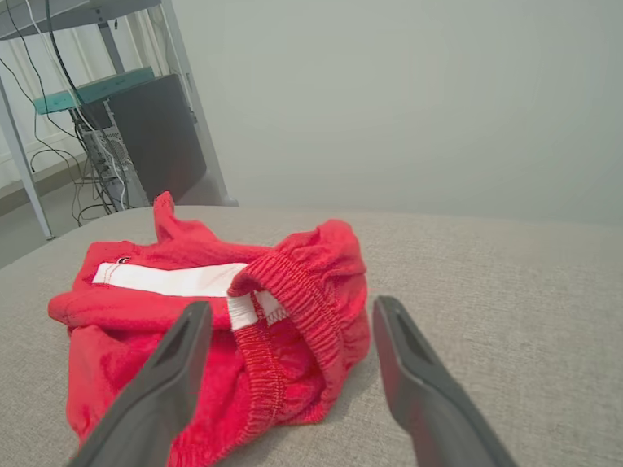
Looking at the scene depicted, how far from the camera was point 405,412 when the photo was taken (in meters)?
0.080

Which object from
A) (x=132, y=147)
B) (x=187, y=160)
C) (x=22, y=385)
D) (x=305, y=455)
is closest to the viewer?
(x=305, y=455)

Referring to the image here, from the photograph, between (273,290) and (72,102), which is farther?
(72,102)

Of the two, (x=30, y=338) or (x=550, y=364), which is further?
(x=30, y=338)

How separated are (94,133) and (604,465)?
1.475m

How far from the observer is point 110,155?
1.352 metres

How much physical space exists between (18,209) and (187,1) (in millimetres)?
1872

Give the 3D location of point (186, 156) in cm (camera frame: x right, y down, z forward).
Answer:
(-56.9, -34.6, 182.5)

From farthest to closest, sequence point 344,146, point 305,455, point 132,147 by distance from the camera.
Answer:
point 132,147
point 344,146
point 305,455

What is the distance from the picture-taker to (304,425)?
0.646ft

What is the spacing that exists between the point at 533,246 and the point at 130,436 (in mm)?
321

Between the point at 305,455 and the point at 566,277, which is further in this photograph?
the point at 566,277

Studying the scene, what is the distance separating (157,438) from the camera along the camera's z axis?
0.070m

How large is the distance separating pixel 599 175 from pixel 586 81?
0.129 m

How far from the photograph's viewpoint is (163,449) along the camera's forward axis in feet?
0.235

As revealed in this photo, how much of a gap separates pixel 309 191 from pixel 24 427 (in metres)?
0.649

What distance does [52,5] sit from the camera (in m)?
0.910

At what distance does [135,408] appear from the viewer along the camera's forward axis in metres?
0.071

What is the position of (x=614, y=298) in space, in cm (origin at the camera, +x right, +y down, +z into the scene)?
(18.2, 4.0, 24.7)

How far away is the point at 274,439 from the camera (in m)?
0.192

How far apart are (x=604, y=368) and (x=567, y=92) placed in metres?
0.473

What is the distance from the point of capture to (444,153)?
664 mm

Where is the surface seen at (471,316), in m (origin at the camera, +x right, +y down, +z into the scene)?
(0.098, 0.051, 0.250)
